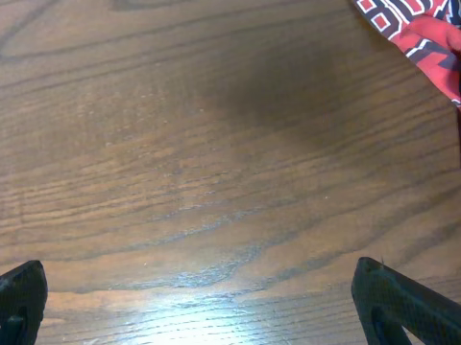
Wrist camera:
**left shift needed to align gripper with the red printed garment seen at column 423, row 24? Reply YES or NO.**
NO

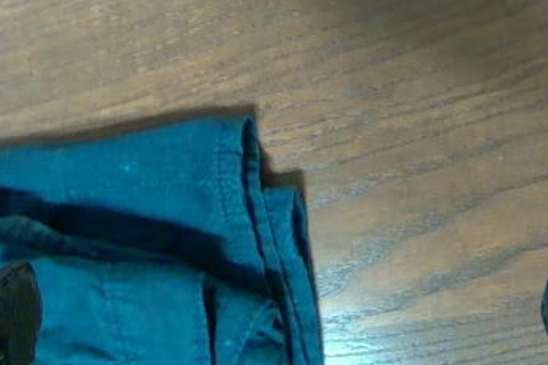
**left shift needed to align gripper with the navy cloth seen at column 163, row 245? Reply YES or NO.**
YES

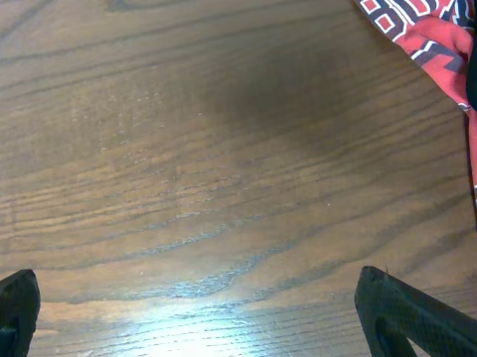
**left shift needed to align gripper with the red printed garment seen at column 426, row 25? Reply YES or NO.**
NO

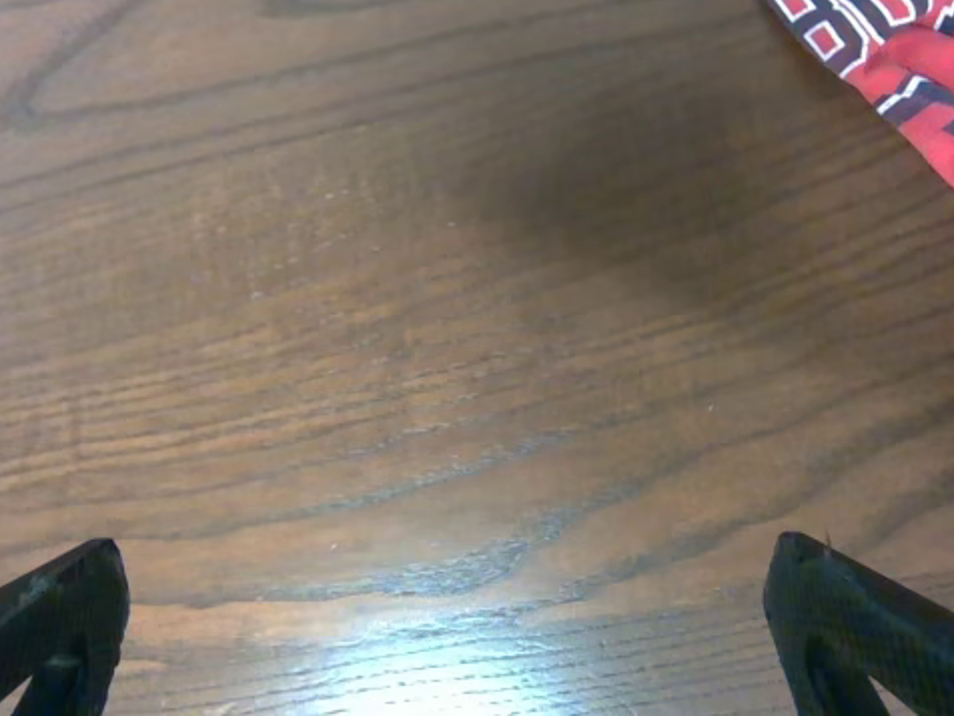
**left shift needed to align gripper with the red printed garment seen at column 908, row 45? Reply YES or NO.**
NO

